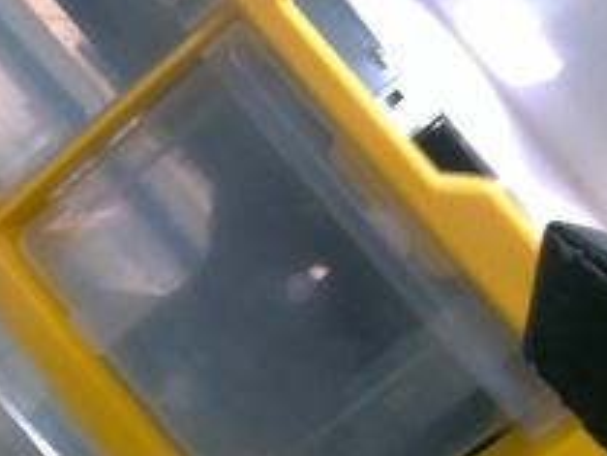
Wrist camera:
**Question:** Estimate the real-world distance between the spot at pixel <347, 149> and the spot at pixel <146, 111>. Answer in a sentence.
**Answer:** The actual distance between the spot at pixel <347, 149> and the spot at pixel <146, 111> is close to 4.9 cm.

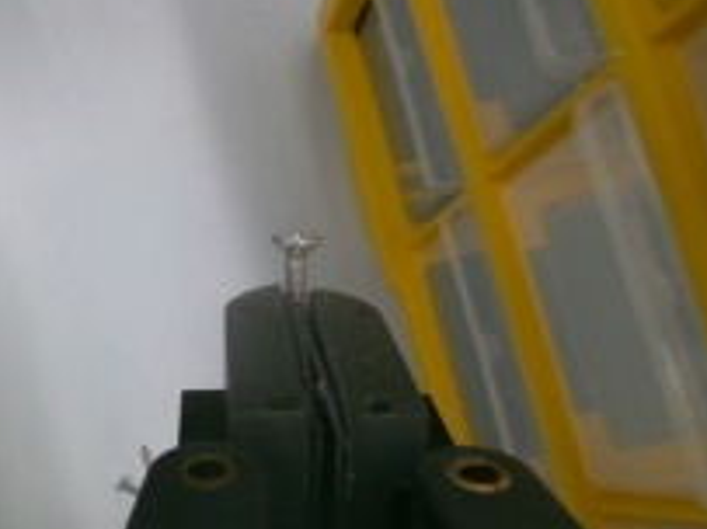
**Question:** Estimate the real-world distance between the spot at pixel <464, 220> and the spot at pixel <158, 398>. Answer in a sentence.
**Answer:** The actual distance between the spot at pixel <464, 220> and the spot at pixel <158, 398> is close to 16.6 cm.

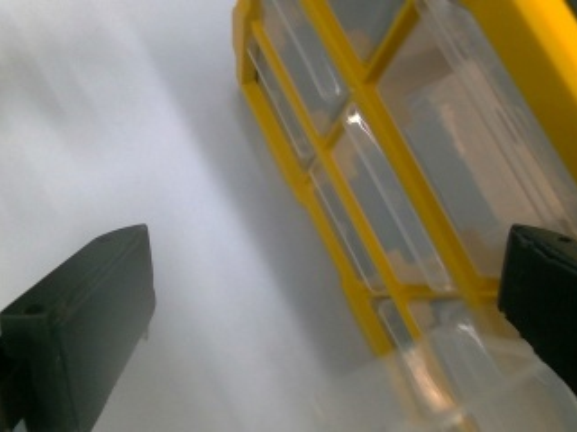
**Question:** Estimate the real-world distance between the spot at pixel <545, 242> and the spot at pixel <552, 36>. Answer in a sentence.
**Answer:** The actual distance between the spot at pixel <545, 242> and the spot at pixel <552, 36> is close to 5.9 cm.

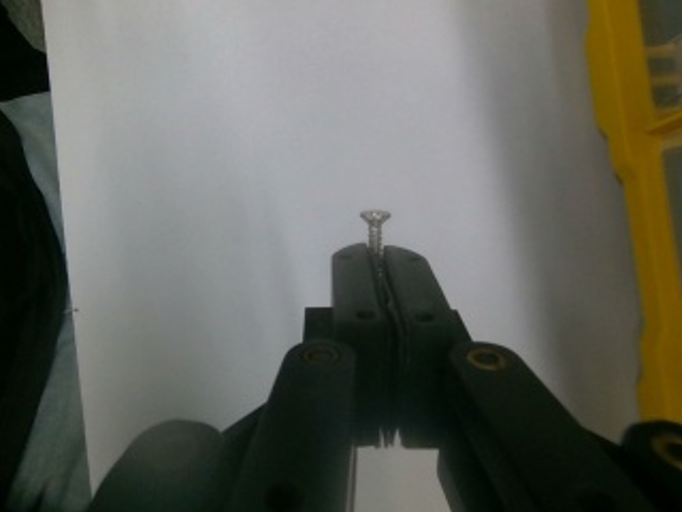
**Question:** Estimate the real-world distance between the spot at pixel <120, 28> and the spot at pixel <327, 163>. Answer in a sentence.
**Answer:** The actual distance between the spot at pixel <120, 28> and the spot at pixel <327, 163> is close to 13.7 cm.

